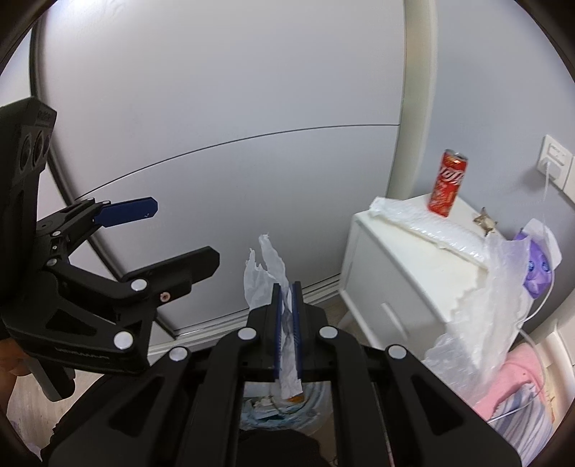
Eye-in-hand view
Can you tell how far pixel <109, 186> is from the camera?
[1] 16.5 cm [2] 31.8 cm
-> 2
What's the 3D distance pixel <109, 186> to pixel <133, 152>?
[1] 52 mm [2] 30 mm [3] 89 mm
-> 3
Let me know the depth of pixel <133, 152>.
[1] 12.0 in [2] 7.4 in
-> 1
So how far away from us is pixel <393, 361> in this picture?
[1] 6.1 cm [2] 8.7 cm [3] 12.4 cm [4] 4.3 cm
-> 1
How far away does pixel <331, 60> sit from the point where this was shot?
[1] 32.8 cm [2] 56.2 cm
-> 1
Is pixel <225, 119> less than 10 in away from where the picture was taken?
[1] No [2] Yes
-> 1
